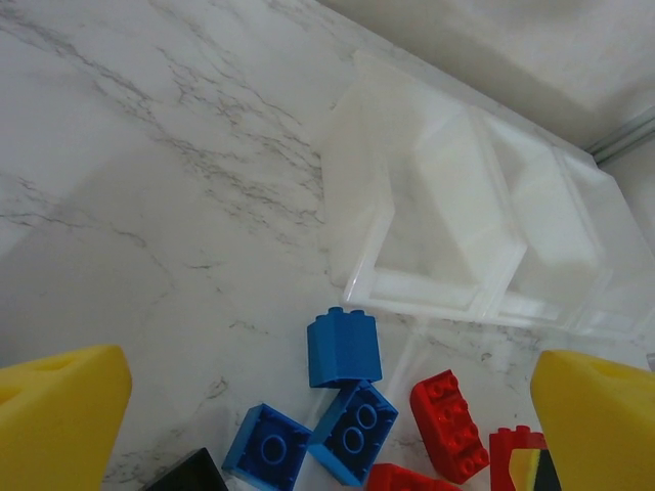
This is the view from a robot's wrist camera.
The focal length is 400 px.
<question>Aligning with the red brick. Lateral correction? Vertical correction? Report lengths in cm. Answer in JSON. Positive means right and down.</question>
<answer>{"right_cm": 8, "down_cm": 15}</answer>
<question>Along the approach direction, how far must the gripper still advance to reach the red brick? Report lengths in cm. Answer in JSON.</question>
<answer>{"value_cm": 10}</answer>
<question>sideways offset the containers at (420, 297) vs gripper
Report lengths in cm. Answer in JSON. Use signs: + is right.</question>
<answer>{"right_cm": 6}</answer>
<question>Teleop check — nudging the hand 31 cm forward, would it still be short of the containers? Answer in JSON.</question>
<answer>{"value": false}</answer>
